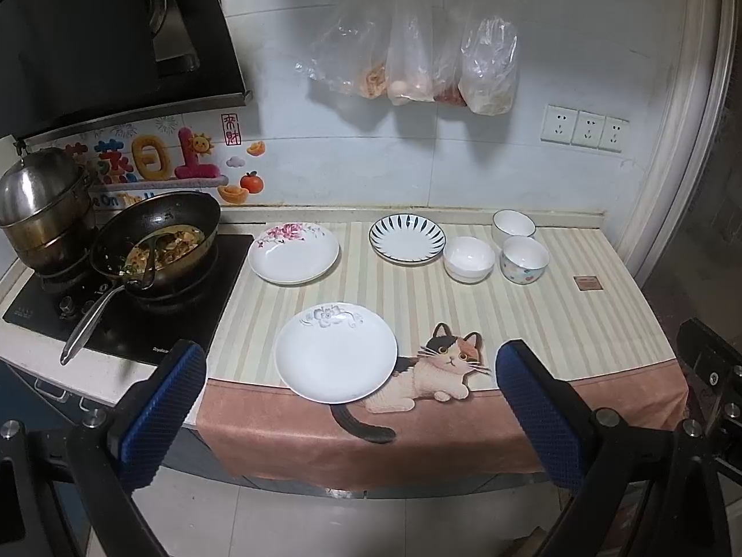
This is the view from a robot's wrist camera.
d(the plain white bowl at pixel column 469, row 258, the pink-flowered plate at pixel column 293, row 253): 43.2 cm.
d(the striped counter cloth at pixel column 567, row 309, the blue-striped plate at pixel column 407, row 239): 44.2 cm.
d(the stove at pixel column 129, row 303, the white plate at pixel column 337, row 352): 51.0 cm.
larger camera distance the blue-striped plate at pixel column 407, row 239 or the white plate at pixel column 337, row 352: The blue-striped plate.
